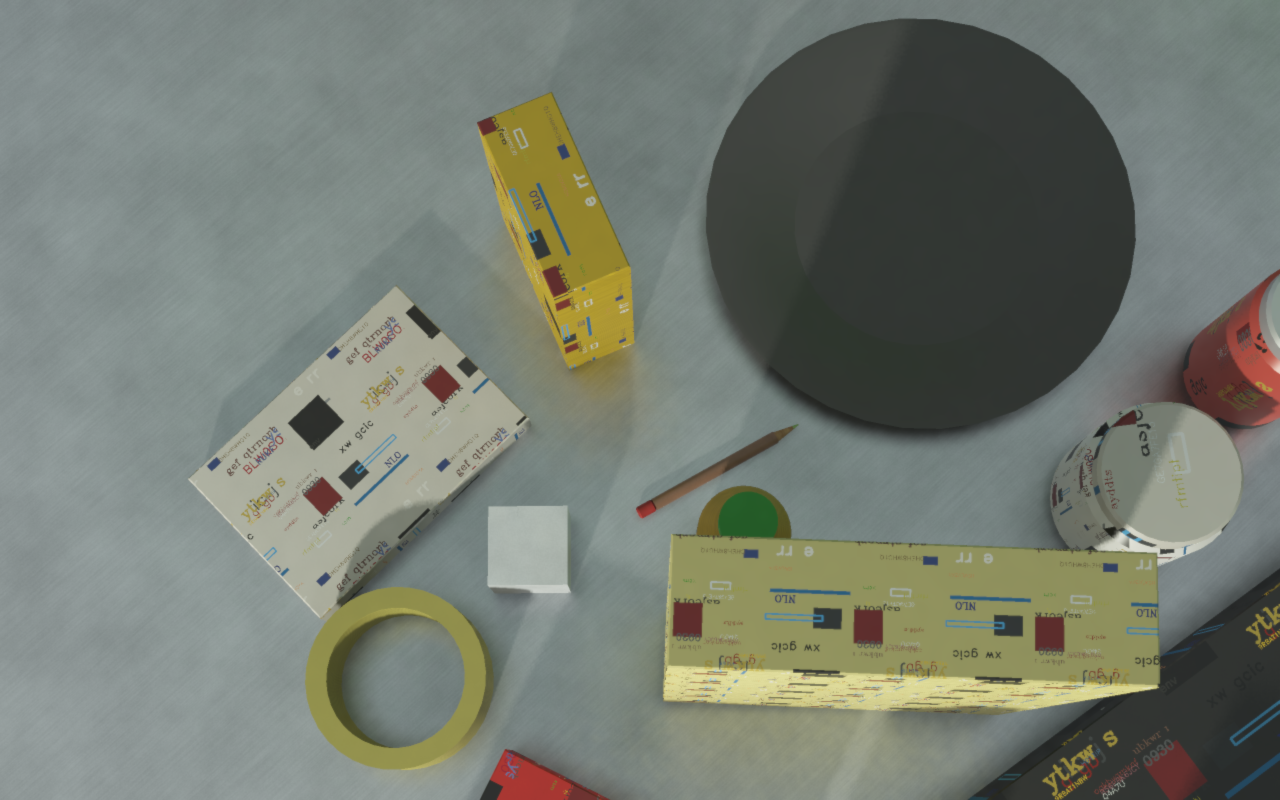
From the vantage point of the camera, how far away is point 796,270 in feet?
3.44

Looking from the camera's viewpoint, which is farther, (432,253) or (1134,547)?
(432,253)

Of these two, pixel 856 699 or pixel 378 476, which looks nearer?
pixel 856 699

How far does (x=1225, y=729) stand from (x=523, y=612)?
0.39m

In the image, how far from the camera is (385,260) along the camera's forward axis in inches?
41.68

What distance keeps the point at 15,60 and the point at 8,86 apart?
0.02m

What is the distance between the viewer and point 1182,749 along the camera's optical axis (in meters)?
0.94

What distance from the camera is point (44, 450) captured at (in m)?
1.04

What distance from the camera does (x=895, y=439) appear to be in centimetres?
103.3

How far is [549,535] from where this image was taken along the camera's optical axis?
3.210ft

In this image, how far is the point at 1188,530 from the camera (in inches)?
36.04

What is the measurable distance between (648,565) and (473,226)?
0.23 metres

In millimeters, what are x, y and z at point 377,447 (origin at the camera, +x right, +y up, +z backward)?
(-151, -27, -1010)

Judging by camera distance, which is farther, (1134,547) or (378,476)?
(378,476)

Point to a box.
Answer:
[560,229]

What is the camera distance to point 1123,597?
683 mm

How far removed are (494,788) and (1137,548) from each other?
1.202 ft

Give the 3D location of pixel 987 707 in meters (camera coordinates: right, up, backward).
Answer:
(0.180, -0.159, -0.908)
